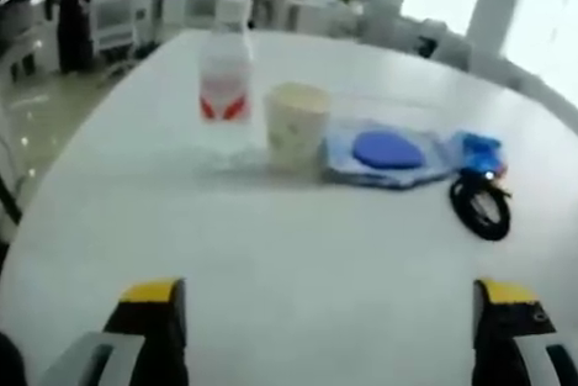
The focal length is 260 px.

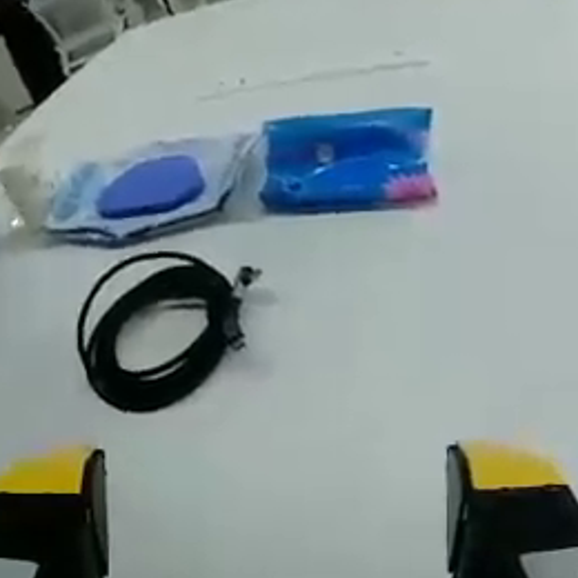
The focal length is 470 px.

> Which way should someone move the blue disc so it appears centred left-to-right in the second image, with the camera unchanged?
right
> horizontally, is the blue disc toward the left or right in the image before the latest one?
right
